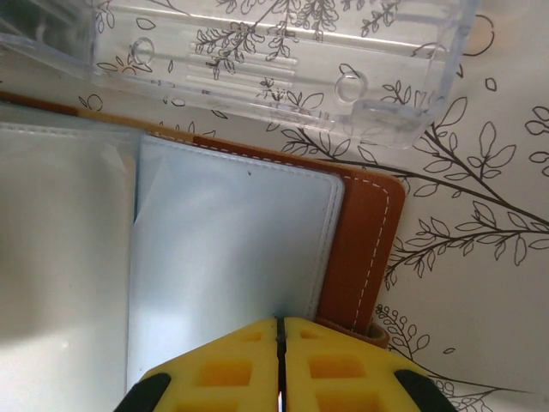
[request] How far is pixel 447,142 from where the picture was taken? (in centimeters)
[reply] 8.0 centimeters.
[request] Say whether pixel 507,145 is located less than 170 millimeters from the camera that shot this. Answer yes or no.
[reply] Yes.
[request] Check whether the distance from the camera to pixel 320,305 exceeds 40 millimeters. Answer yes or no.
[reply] Yes.
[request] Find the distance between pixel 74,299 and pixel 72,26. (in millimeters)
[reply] 83 millimeters.
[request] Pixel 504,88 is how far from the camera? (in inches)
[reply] 2.9 inches.
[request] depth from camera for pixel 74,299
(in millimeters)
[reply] 98 millimeters.
